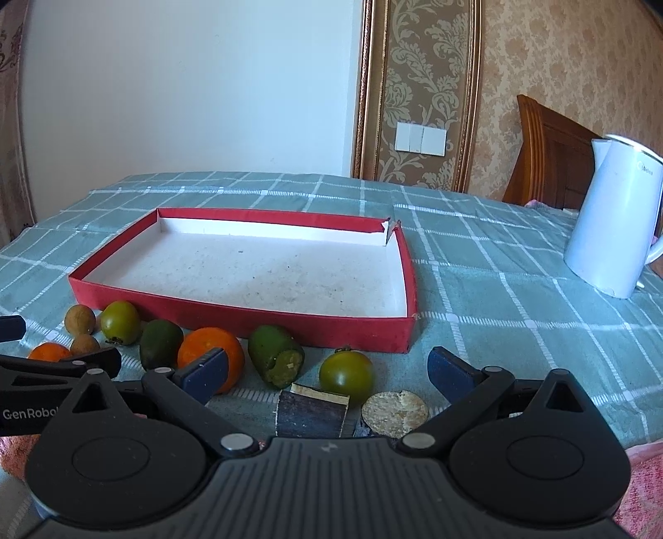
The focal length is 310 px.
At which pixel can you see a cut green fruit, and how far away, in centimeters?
(276, 355), 18.0 centimeters

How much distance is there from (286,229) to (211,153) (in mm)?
665

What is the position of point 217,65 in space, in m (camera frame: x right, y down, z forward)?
(-0.332, -0.632, 0.725)

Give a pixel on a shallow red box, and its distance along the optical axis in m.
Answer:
(249, 319), 0.211 m

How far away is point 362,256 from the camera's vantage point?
0.351 m

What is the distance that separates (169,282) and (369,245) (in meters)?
0.232

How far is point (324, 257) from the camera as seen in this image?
0.344 metres

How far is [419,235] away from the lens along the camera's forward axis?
16.79 inches

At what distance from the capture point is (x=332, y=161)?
94.0 cm

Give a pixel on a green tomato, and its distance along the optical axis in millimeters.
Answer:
(346,371), 175 millimeters

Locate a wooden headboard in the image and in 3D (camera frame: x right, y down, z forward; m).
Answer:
(551, 157), at (0.848, -0.454, 0.887)

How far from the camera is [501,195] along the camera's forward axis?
1.061m

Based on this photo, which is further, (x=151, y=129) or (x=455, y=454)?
(x=151, y=129)

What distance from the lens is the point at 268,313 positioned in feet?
0.673

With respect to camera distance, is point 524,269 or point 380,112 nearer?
point 524,269

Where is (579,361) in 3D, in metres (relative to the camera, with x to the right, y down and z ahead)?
(0.237, 0.080, 0.213)

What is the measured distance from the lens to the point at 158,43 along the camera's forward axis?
639 mm

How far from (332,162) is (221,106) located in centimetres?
39.7

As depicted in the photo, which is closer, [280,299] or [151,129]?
[280,299]

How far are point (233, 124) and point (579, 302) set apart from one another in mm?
948

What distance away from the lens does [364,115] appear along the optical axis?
79.4 cm

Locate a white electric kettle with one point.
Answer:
(609, 215)
